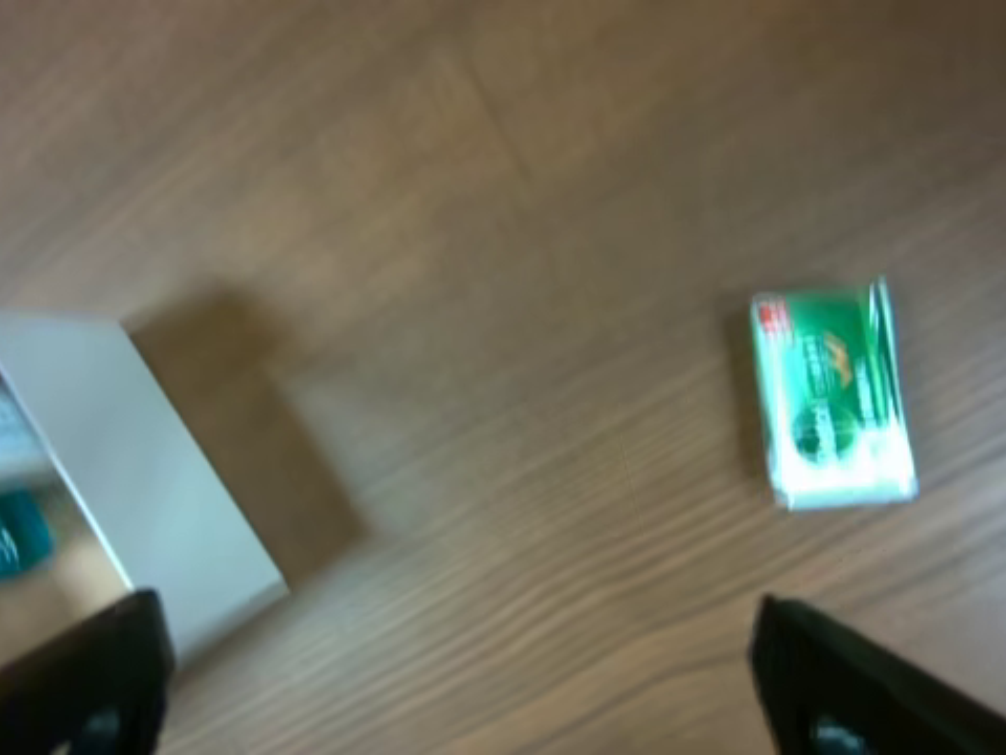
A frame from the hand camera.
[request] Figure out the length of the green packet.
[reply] 3.8in
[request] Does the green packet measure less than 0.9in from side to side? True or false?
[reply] false
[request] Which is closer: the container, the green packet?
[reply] the green packet
